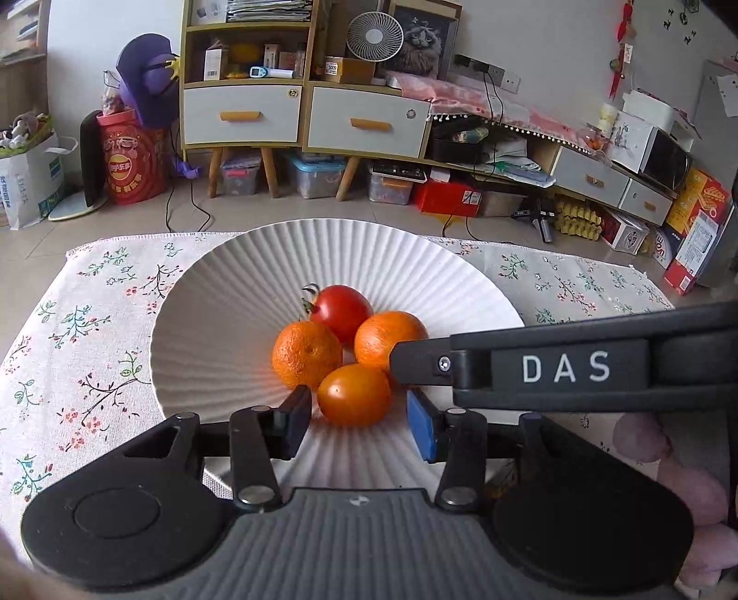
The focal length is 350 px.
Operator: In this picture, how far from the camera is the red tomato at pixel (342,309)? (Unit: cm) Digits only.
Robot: 20
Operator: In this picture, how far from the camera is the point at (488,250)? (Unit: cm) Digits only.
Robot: 34
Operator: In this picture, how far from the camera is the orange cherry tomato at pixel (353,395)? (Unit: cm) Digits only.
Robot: 15
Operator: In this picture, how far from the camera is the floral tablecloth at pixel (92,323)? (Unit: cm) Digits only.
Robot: 20
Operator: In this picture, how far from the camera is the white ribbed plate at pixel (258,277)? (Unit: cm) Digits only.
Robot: 22
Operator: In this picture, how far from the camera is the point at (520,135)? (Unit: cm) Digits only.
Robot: 104
